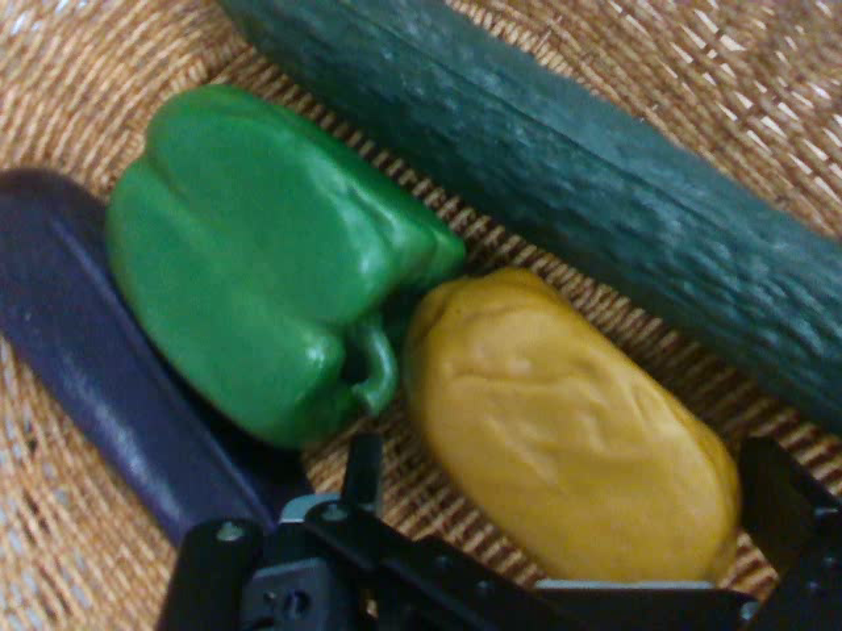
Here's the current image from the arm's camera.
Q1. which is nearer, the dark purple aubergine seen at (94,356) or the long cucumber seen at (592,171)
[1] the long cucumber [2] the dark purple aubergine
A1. [1]

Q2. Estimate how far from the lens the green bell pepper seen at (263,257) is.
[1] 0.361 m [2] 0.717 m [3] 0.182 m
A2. [3]

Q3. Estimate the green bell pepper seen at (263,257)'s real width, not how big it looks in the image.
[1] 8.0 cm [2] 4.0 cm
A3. [1]

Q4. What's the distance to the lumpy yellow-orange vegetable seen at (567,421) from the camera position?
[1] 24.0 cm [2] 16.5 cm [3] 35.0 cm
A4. [2]

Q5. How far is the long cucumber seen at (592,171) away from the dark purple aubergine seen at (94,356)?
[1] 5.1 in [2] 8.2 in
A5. [1]

